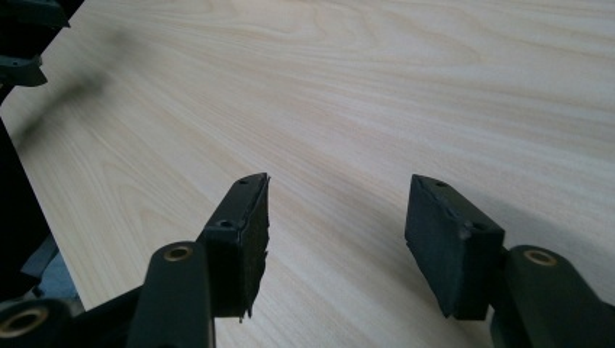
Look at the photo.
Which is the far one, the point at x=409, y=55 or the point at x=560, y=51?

the point at x=409, y=55

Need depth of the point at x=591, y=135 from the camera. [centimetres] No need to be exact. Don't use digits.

twelve centimetres

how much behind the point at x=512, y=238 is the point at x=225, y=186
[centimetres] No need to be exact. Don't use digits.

eight centimetres

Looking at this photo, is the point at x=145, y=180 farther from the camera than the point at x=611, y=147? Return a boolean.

true

